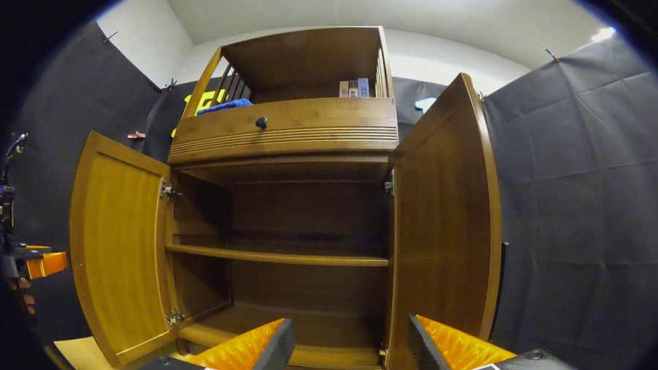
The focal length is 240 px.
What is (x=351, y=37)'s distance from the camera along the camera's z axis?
0.68 m

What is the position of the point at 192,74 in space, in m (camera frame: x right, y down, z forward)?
(-1.003, -0.955, 1.347)

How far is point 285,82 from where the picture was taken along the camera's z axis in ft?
3.19

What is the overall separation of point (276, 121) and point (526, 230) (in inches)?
41.79

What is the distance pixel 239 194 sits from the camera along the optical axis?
848 mm

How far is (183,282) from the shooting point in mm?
524

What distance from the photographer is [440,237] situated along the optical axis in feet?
0.75

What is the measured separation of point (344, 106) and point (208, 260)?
655 millimetres

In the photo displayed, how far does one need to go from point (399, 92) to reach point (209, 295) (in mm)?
1439

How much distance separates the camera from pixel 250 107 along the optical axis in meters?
0.54

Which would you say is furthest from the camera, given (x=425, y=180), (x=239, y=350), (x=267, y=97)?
(x=267, y=97)

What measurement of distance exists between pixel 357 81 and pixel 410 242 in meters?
0.74

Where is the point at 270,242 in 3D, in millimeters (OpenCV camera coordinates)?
(-210, 222, 788)

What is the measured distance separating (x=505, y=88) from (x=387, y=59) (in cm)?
96.4

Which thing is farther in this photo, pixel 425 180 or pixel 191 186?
pixel 191 186

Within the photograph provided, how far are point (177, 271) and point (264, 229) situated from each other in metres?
0.36

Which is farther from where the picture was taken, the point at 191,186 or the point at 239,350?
the point at 191,186

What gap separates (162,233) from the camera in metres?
0.47

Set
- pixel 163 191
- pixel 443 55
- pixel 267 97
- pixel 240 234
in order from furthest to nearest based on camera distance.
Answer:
1. pixel 443 55
2. pixel 267 97
3. pixel 240 234
4. pixel 163 191

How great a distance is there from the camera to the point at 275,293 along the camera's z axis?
2.506 feet

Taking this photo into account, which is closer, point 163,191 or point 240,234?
point 163,191

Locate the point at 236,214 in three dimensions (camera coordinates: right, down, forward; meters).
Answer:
(-0.345, 0.115, 0.829)

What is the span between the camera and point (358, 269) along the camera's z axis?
2.505ft
